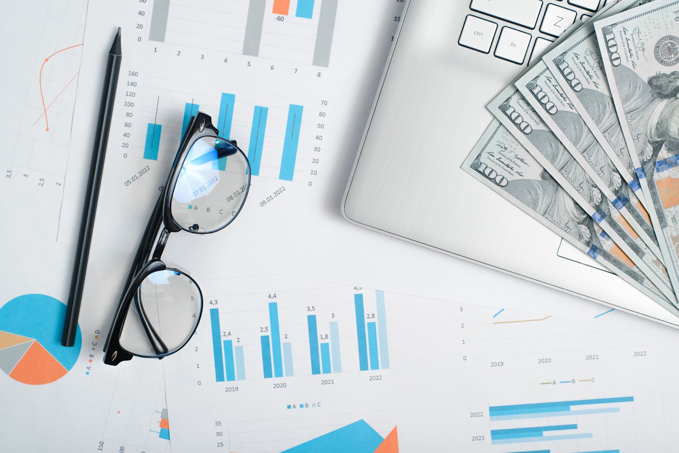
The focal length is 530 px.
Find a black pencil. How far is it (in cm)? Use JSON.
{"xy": [91, 192], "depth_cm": 29.4}
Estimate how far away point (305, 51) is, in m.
0.290
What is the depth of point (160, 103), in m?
0.294
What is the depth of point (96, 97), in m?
0.298
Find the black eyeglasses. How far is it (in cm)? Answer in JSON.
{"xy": [177, 209], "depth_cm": 28.0}
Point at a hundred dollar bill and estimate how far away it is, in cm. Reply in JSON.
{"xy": [585, 148], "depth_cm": 26.8}
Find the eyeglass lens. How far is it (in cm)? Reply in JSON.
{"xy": [210, 185], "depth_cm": 28.3}
